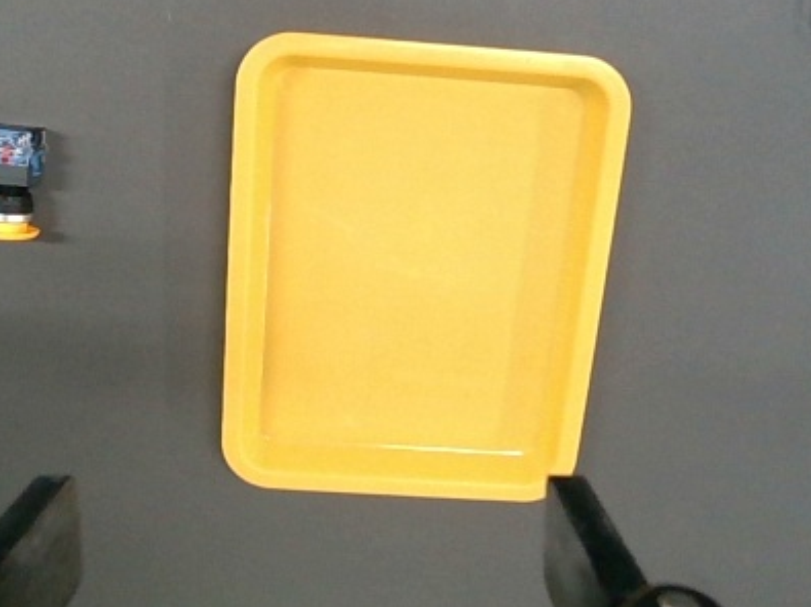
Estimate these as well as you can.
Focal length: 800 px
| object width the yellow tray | 26.1 centimetres |
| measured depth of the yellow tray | 57.0 centimetres |
